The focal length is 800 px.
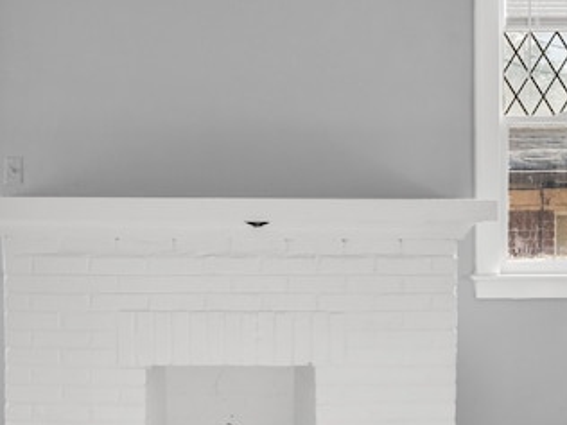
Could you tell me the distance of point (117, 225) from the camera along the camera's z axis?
2790 mm

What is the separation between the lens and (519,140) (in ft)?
11.5

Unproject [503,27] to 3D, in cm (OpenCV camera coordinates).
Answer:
(91, -77, 341)

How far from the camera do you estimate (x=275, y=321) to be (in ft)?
9.53

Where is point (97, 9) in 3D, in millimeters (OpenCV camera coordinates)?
(-774, -845, 3290)

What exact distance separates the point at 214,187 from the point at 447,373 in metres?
1.17

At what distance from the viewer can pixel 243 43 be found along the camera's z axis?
131 inches

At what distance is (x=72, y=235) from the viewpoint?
2854mm

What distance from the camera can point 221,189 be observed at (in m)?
3.29

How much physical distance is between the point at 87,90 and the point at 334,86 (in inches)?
40.6

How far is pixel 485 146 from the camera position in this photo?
3369 mm

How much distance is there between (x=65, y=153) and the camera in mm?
3262

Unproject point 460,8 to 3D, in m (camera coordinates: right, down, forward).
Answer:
(0.73, -0.85, 3.39)

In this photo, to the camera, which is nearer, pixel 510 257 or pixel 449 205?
pixel 449 205

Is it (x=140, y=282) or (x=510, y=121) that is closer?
(x=140, y=282)

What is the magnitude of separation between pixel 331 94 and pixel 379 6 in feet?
1.38

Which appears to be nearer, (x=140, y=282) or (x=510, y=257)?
(x=140, y=282)

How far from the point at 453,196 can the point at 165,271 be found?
1255 mm

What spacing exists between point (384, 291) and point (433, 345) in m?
0.27

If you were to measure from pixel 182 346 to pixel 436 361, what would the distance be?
0.94m

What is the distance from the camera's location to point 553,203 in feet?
11.6
